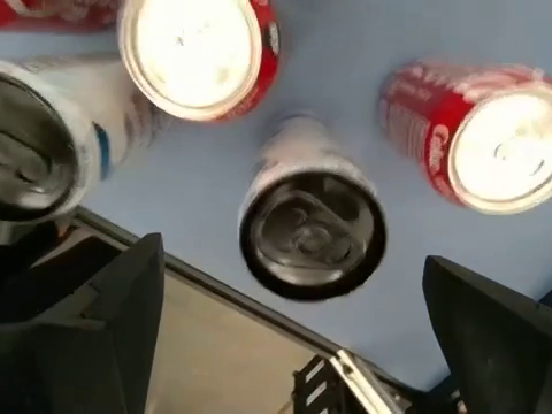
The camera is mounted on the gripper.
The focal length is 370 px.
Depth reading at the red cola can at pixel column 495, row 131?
136 mm
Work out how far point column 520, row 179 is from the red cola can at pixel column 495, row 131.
23 mm
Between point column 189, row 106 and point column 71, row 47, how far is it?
161 mm
